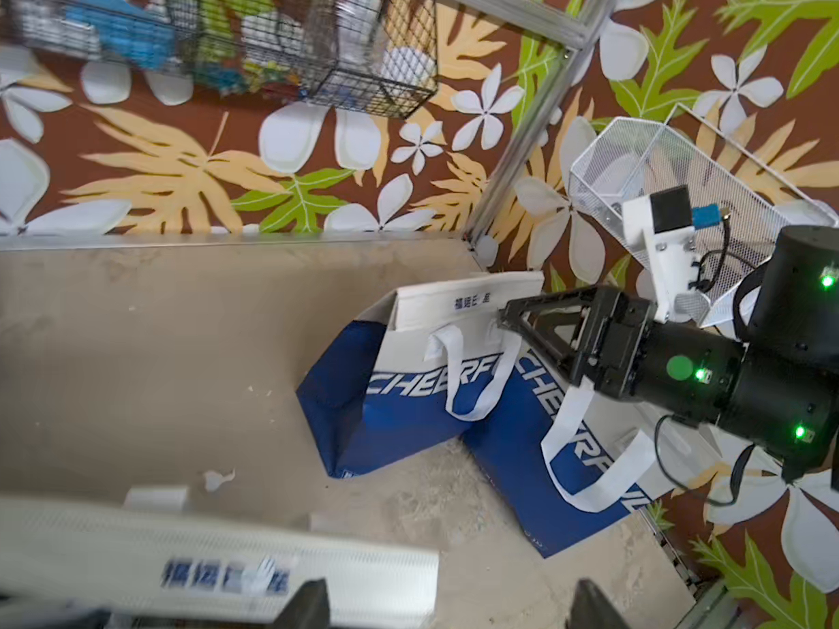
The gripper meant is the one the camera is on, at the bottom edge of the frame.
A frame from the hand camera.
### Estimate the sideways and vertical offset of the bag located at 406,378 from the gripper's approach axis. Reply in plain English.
The alignment correction needed for the bag located at 406,378 in the gripper frame is 4.6 cm left and 13.8 cm down.

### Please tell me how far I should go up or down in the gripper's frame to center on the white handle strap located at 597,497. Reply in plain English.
The TCP, moving up or down in the end effector's frame to center on the white handle strap located at 597,497, needs to go 25.8 cm down.

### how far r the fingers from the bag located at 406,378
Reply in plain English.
Right now, the bag located at 406,378 is 34.9 cm from the gripper tips.

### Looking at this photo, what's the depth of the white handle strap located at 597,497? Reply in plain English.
The image puts the white handle strap located at 597,497 at a depth of 47.3 cm.

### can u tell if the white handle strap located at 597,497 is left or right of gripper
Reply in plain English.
The lateral correction needed for the white handle strap located at 597,497 is to the right.

